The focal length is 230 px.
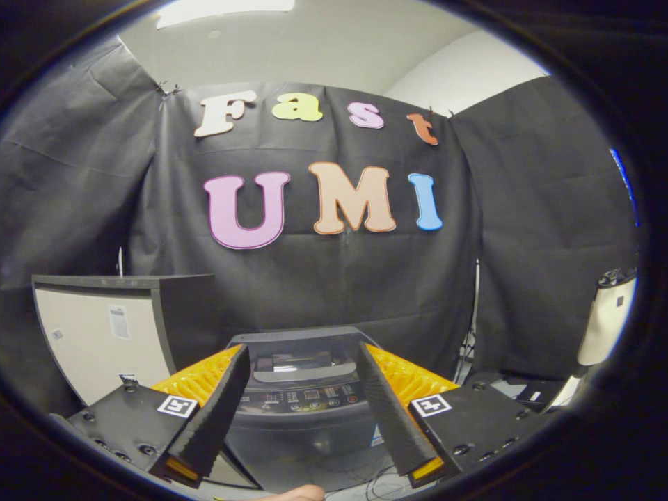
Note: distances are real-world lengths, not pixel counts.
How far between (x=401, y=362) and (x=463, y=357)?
1219mm

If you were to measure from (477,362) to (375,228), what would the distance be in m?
0.999

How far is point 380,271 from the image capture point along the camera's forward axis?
78.5 centimetres

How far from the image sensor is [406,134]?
0.960 m

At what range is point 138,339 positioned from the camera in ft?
0.596

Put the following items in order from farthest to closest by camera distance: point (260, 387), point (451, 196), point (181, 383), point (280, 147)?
point (451, 196)
point (280, 147)
point (260, 387)
point (181, 383)

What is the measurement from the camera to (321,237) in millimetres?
726

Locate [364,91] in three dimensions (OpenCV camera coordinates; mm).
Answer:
(209, -1061, 1006)

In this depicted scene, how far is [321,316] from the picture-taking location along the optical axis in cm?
70.2

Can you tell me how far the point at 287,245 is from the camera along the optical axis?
26.98 inches

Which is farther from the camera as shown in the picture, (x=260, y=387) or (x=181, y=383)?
(x=260, y=387)

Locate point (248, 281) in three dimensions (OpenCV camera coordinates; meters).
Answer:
(-0.251, 0.104, 0.635)

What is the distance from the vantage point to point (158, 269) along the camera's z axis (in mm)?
519

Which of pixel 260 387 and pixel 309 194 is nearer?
pixel 260 387

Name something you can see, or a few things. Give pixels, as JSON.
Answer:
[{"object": "pale cabinet", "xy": [103, 335]}, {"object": "washing machine", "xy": [305, 403]}]

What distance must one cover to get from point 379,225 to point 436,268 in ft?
1.077

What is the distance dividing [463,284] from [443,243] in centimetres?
25.7

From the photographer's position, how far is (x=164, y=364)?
190 mm
